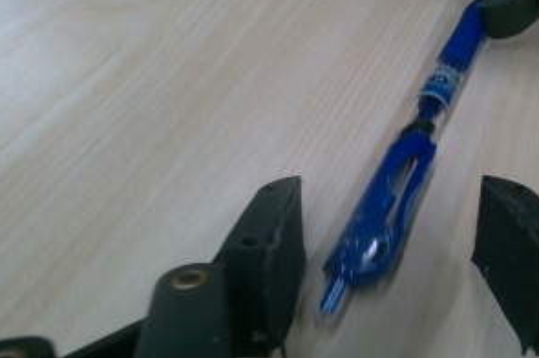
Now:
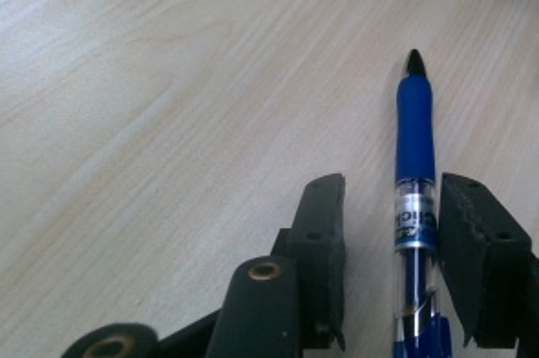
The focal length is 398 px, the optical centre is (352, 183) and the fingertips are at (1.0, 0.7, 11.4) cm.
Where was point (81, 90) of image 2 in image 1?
[25, 56]
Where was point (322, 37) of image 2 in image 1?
[269, 4]
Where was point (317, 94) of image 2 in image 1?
[265, 55]
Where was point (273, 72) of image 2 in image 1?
[221, 36]
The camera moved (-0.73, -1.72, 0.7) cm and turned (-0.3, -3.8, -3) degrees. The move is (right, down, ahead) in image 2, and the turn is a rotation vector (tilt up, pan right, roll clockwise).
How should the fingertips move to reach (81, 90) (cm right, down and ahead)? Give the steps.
Match in image 1: (25, 56)
Lens distortion: small
Corrected for the turn = (25, 56) rotated by (0.3, 3.8, 3) degrees = (73, 45)
Shift in y = 45 − 90 = -45 px
Pixels from centre = 45 − 183 = -138 px
Depth = (focal length × move down − pixels from centre × move ahead) / shift = (398 × (-1.72) − (-138) × 0.7) / (-45) = (-684.56 − (-96.6)) / (-45) = -587.96 / (-45) = 13.1 cm
Right of the camera = (x − centre x) × depth / focal length = (81 − 352) × 13.1 / 398 = -8.9 cm
Down from the camera = (y − centre y) × depth / focal length = (90 − 183) × 13.1 / 398 = -3.1 cm
Offset = (right, down, depth) − fingertips = (-8.9, -3.1, 13.1) − (1.0, 0.7, 11.4) = (-9.9, -3.8, 1.7) cm
Would closing now pinch that exact spot? no
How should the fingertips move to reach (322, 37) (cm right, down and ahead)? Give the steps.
Match in image 1: (269, 4)
Lens distortion: small
Corrected for the turn = (269, 4) rotated by (0.3, 3.8, 3) degrees = (305, 0)
Shift in y = 0 − 37 = -37 px
Pixels from centre = 0 − 183 = -183 px
Depth = (focal length × move down − pixels from centre × move ahead) / shift = (398 × (-1.72) − (-183) × 0.7) / (-37) = (-684.56 − (-128.1)) / (-37) = -556.46 / (-37) = 15.0 cm
Right of the camera = (x − centre x) × depth / focal length = (322 − 352) × 15.0 / 398 = -1.1 cm
Down from the camera = (y − centre y) × depth / focal length = (37 − 183) × 15.0 / 398 = -5.5 cm
Offset = (right, down, depth) − fingertips = (-1.1, -5.5, 15.0) − (1.0, 0.7, 11.4) = (-2.1, -6.2, 3.6) cm
Would closing now pinch that exact spot? no
